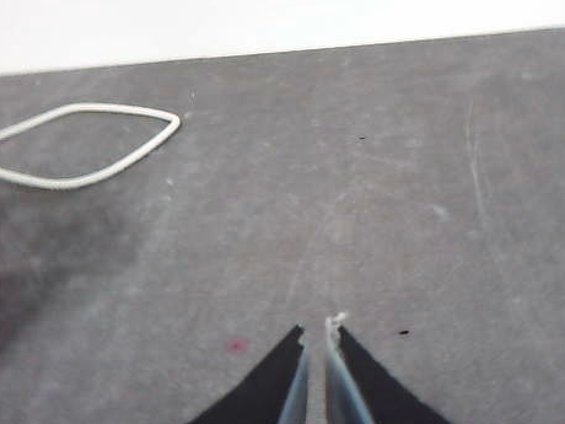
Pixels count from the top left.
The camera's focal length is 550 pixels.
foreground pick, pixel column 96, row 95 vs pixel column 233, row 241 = Pixel column 233, row 241.
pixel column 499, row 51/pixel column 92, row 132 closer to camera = Pixel column 92, row 132.
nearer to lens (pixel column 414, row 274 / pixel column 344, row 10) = Pixel column 414, row 274.
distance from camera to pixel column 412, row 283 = 31.5 cm.
